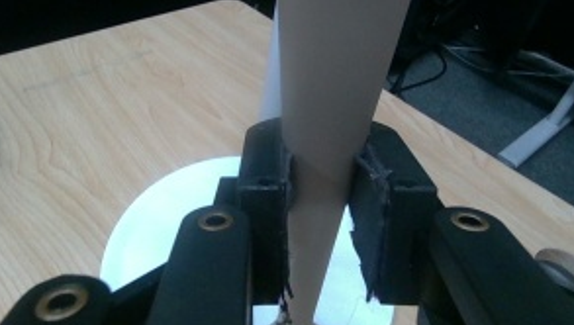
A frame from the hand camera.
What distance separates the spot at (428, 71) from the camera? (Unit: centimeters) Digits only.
168.7

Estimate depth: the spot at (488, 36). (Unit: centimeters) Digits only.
175.3

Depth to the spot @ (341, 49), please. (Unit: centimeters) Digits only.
7.1

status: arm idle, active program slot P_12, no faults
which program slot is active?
The active program slot is P_12.

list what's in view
Black gripper, pale tube, white round plate-like disc, wooden table, carpet, cable

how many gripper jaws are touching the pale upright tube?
Two

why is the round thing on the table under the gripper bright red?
It isn't red, the round thing under the gripper is white.

